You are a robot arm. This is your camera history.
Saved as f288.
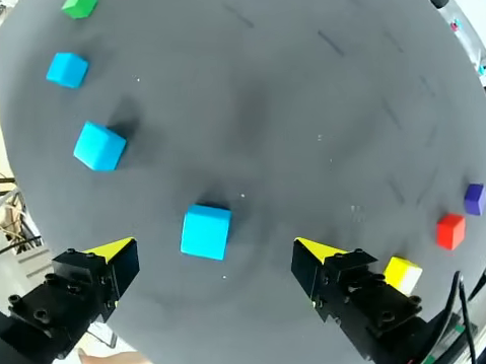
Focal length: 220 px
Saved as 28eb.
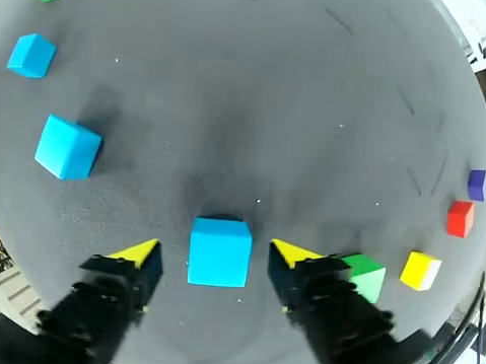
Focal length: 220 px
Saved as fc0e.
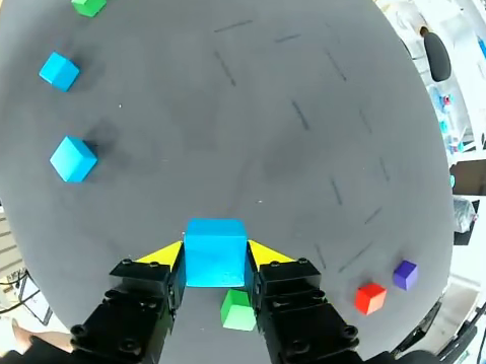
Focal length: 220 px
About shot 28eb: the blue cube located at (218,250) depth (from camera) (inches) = 4
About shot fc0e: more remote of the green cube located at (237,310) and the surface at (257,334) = surface at (257,334)
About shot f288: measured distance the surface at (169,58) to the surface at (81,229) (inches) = 7
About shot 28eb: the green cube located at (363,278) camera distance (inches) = 4
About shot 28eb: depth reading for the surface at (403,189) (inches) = 6
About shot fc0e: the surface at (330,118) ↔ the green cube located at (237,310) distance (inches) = 8
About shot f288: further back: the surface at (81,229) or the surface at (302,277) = surface at (81,229)
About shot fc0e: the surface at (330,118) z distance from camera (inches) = 8
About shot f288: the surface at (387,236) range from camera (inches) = 7
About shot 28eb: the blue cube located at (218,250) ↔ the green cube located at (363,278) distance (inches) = 4
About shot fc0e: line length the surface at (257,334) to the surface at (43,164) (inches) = 12
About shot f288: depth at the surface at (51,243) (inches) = 7
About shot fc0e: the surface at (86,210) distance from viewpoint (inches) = 7
